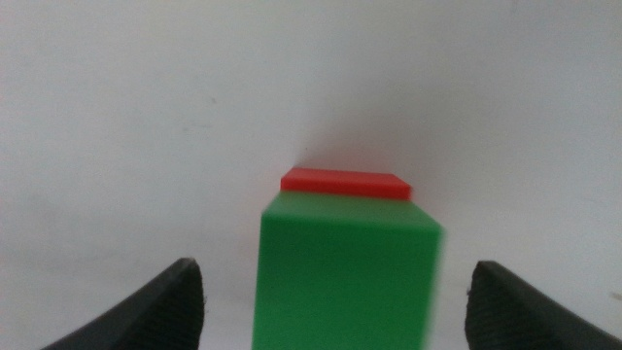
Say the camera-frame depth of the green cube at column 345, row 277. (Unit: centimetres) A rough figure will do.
15
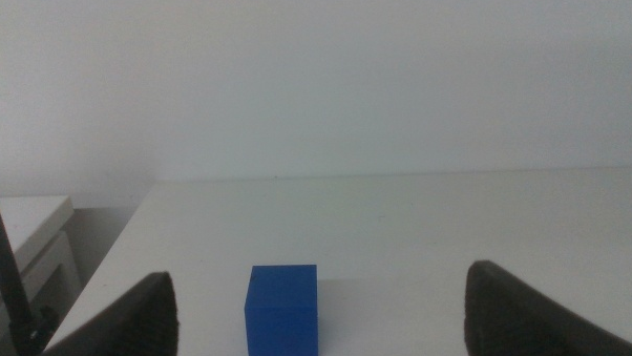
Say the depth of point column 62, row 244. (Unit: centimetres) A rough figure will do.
61
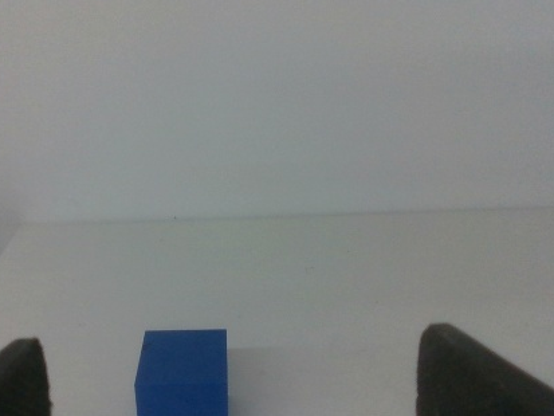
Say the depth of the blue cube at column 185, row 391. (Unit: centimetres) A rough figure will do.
32
